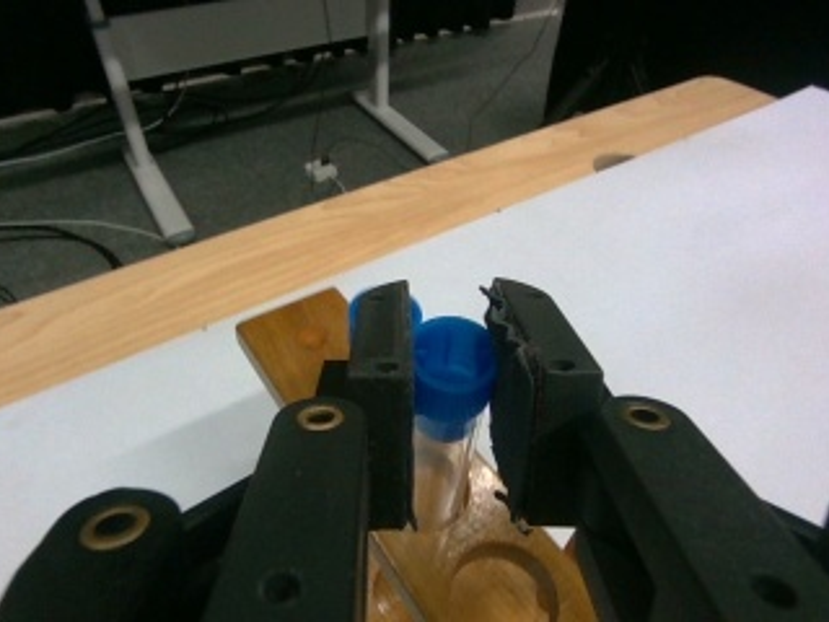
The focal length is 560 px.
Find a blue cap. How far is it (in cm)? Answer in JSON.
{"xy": [454, 356], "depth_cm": 9.6}
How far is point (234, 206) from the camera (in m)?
1.416
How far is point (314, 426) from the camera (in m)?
0.070
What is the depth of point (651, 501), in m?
0.056
